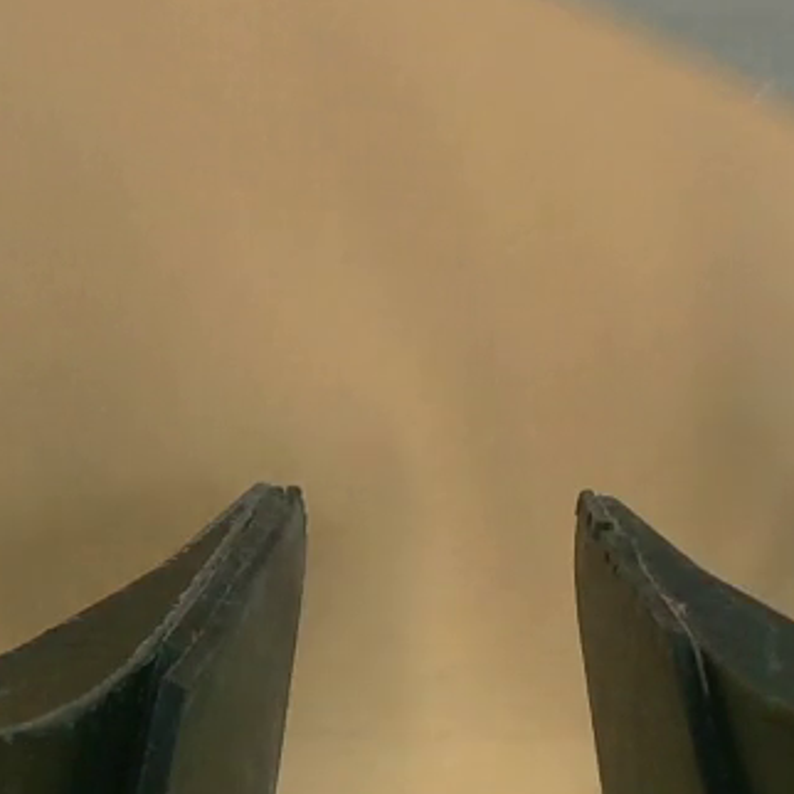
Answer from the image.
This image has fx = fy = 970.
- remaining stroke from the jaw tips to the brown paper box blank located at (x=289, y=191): 8.5 cm.
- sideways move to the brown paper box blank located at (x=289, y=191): Left 3.2 cm.
